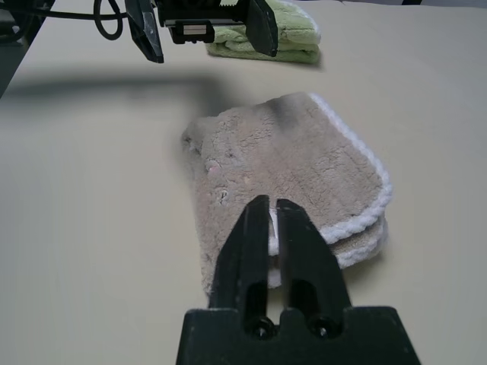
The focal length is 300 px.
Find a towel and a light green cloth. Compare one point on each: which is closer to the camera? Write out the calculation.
Towel: at (286, 147), depth ~ 23.2 cm
Light green cloth: at (298, 30), depth ~ 38.8 cm
Compare the depths: 23.2 < 38.8
Closer: towel
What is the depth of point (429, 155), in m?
0.32
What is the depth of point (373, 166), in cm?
20.0
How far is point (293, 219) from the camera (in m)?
0.10
